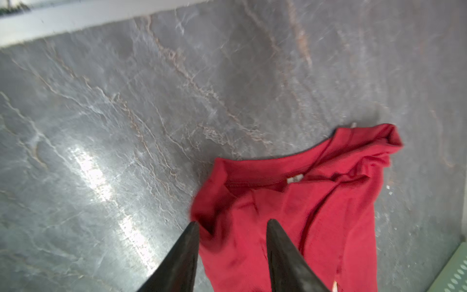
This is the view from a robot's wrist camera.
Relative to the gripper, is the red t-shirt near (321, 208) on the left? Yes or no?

no

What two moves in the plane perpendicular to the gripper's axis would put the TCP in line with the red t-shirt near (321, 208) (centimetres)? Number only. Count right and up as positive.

[9.6, -5.1]

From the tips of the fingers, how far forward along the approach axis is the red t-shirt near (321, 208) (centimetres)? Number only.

6.2

